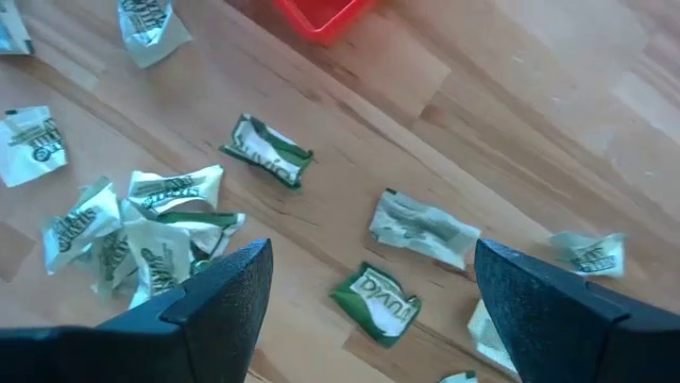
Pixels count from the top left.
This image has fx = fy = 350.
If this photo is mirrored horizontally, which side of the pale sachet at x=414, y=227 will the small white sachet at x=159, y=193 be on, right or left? Right
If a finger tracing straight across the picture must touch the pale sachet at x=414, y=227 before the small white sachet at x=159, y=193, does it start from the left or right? Right
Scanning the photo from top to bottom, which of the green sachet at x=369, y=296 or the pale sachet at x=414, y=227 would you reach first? The pale sachet
